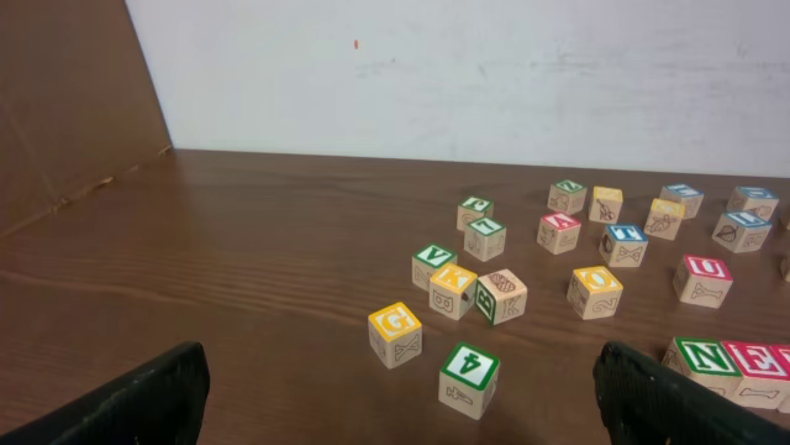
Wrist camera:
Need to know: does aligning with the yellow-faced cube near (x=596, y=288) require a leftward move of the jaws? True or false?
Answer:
False.
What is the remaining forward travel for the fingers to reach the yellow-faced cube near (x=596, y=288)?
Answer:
0.191 metres.
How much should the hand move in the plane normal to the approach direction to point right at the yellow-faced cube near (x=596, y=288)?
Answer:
Right by 0.158 metres / down by 0.114 metres.
